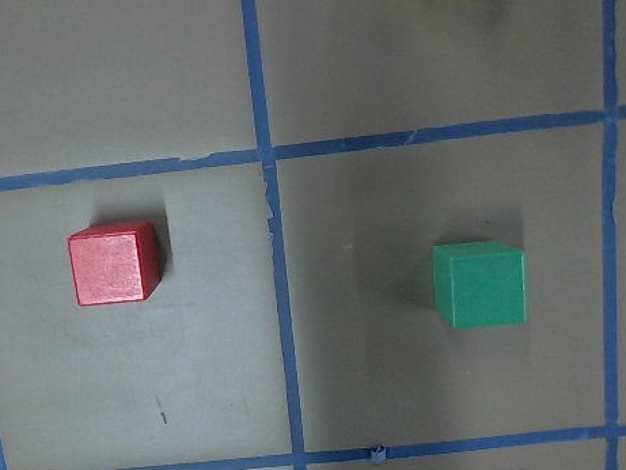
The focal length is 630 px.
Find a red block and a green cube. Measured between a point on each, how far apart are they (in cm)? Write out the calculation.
Red block: pixel (114, 257), depth ≈ 41.8 cm
Green cube: pixel (480, 284), depth ≈ 41.8 cm
Gap across the image ≈ 24.3 cm
Depth gap = 41.8 - 41.8 = 0.0 cm
Distance = sqrt(gap across the image^2 + depth gap^2) = sqrt(24.3^2 + 0.0^2) = 24.3 cm
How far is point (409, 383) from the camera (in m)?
0.482
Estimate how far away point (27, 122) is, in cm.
45.6
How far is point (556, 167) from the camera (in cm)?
45.0
